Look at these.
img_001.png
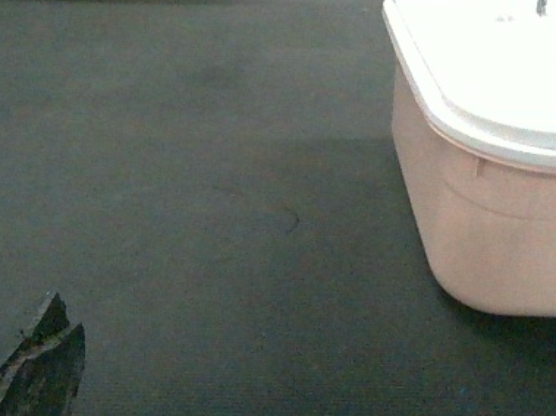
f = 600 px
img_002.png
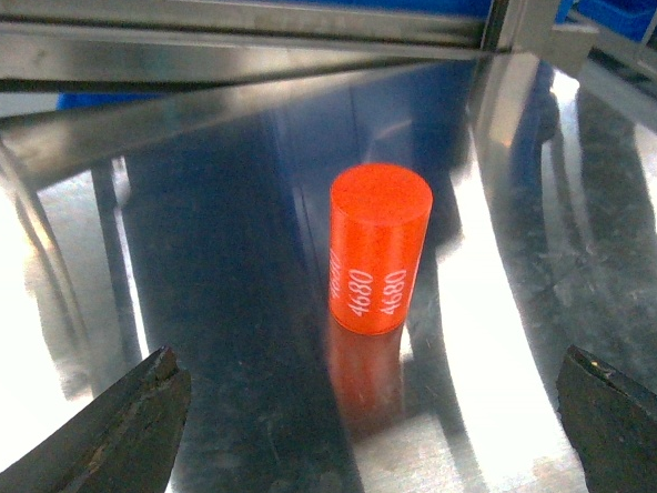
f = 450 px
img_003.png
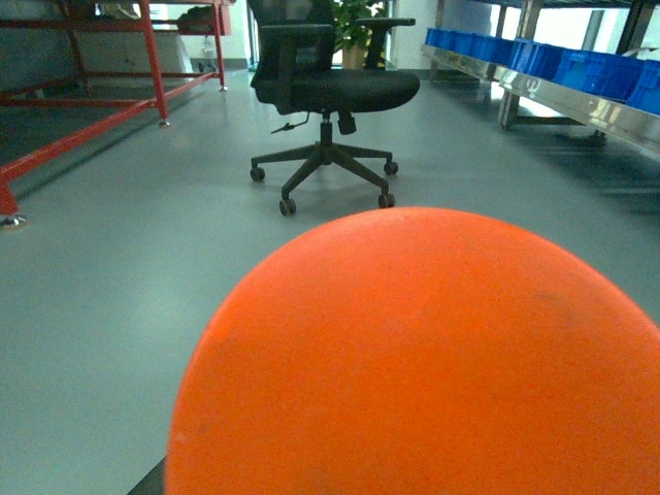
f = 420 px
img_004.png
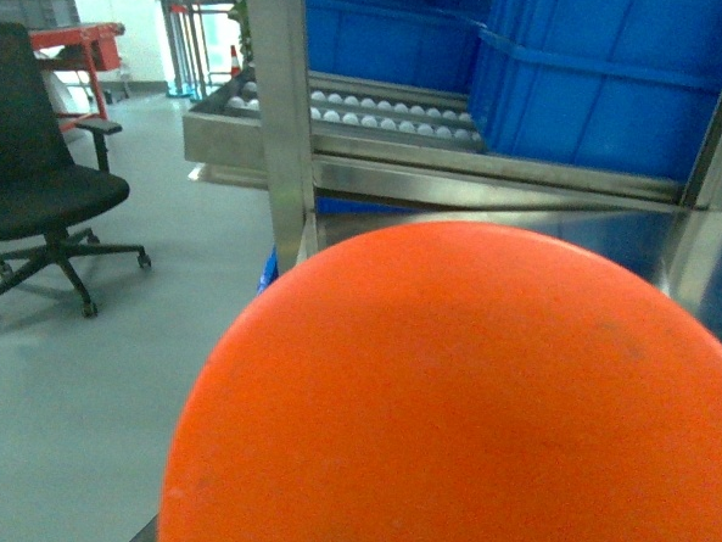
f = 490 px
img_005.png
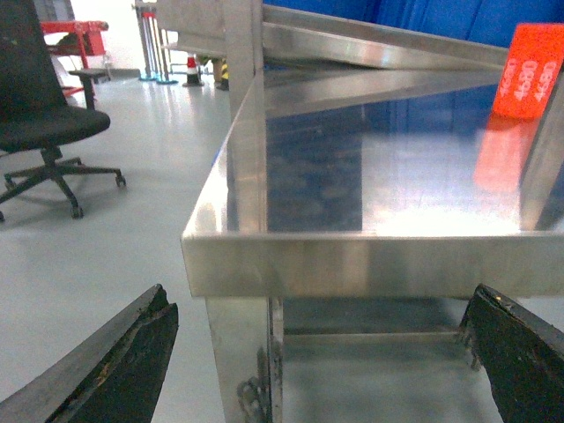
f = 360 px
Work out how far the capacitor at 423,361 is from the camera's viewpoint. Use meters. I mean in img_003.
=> The camera is separated from the capacitor at 423,361 by 0.074m.
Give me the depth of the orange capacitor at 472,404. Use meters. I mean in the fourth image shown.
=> In camera coordinates, the orange capacitor at 472,404 has a depth of 0.062m.
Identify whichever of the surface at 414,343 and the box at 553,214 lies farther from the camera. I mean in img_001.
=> Between the surface at 414,343 and the box at 553,214, the one lying at greater depth is the surface at 414,343.
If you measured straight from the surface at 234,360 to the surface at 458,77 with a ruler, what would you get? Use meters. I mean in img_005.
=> The vector from the surface at 234,360 to the surface at 458,77 has a length of 0.621m.
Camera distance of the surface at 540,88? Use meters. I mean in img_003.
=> The surface at 540,88 has a depth from the camera of 1.902m.
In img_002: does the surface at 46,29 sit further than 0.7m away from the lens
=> no
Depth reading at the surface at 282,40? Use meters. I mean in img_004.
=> The surface at 282,40 appears at a camera distance of 0.606m.
